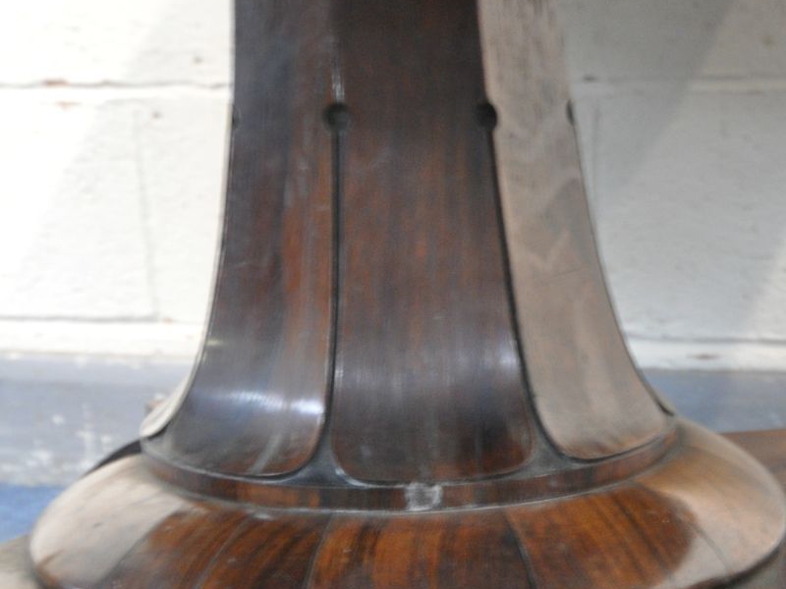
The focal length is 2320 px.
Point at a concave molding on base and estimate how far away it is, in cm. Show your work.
Pixel: (405, 557)
Edge pixels: (37, 572), (778, 540)
Size in the image = √((778 - 37)² + (572 - 540)²) = 742 px
Physical size ≈ 28.7 cm
Depth = focal length · physical size / size in the image = 2320 · 28.7 / 742 = 89.7 cm
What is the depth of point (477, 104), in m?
0.921
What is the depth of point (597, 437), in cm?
94.9
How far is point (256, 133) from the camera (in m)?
0.942
